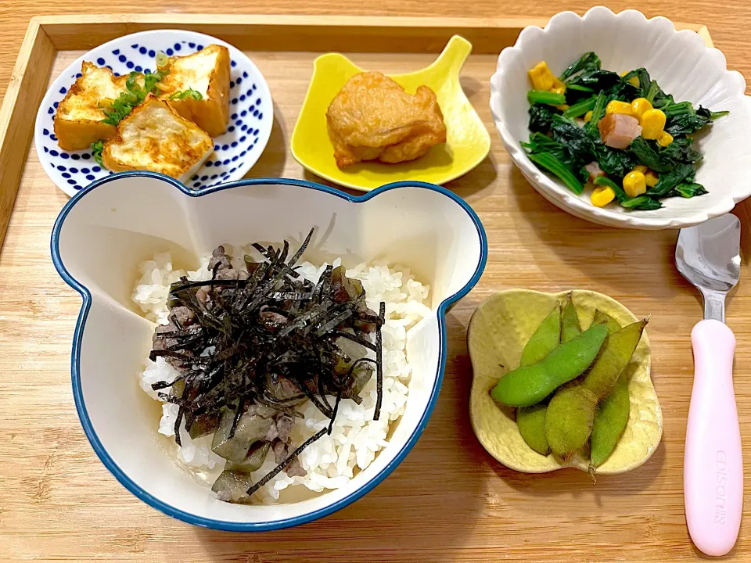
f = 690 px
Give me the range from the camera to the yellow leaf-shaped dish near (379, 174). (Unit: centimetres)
About 28.3 centimetres.
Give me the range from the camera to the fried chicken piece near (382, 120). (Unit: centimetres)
About 27.3 centimetres.
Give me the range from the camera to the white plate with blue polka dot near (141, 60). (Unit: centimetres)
About 29.3 centimetres.
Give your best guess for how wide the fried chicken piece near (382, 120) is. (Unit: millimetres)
About 46 millimetres.
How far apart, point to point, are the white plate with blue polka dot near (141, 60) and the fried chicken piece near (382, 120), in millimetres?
About 109 millimetres.
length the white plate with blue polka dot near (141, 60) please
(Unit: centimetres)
About 9.7 centimetres.
